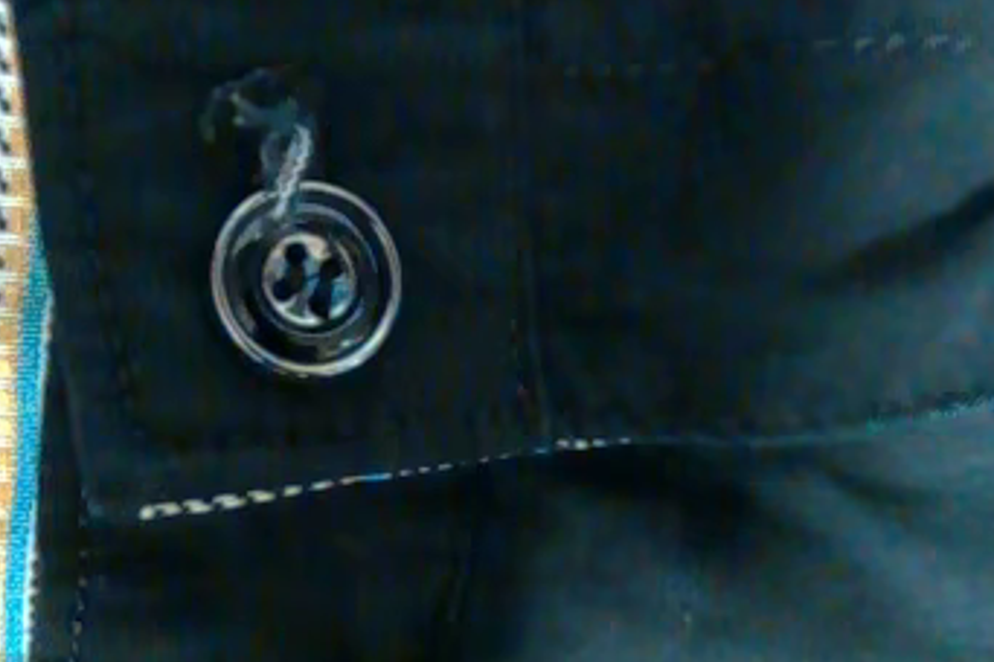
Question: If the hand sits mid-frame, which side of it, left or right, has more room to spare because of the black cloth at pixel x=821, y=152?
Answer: Left.

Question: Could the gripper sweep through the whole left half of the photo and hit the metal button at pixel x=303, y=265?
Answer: Yes.

